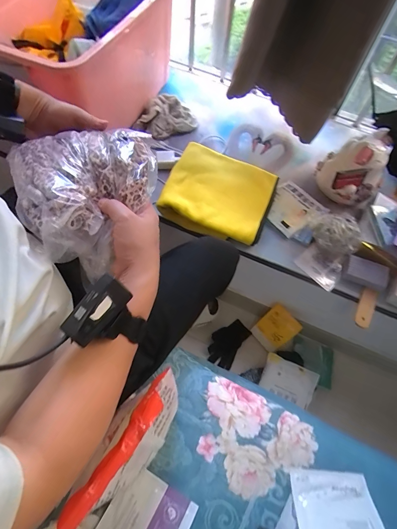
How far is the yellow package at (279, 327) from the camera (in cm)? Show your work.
Opposite edges: (261, 344), (291, 314)
Actual size ≈ 13.4 cm
Apparent size = √((291 - 261)² + (344 - 314)²) = 42 px
Focal length ≈ 310 px
Depth = focal length · actual size / apparent size = 310 · 13.4 / 42 = 98.9 cm
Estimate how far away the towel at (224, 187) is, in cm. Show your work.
Opposite edges: (169, 174), (266, 214)
Actual size ≈ 27.3 cm
Apparent size = √((266 - 169)² + (214 - 174)²) = 105 px
Depth = focal length · actual size / apparent size = 310 · 27.3 / 105 = 80.6 cm
